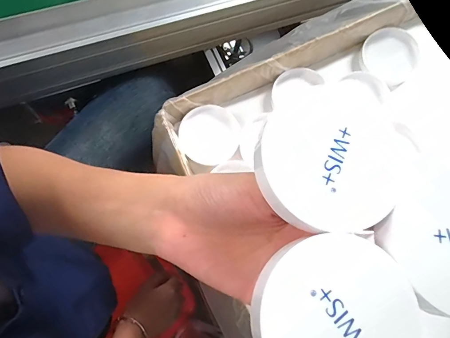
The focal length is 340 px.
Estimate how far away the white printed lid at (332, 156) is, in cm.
17.6
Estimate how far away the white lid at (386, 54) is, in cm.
47.7
